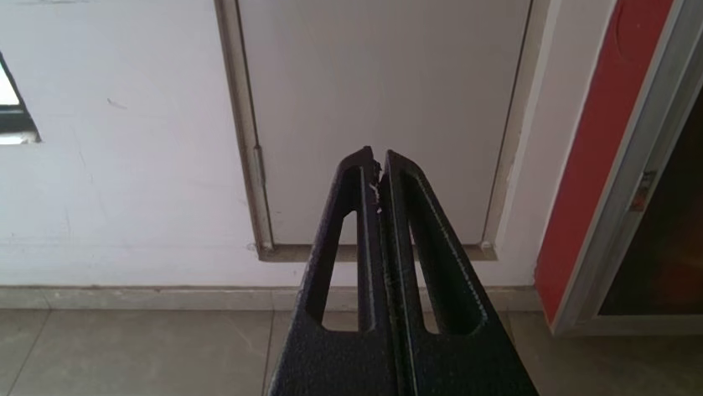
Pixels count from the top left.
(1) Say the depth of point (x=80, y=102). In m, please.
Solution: about 0.996 m
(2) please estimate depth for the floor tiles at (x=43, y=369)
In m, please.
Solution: about 1.261 m
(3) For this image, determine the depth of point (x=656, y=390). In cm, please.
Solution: about 120.4 cm
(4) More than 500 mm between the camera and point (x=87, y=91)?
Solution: yes
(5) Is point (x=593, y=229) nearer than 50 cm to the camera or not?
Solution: no
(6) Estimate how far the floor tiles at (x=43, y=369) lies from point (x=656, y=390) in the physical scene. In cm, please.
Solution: about 140.0 cm
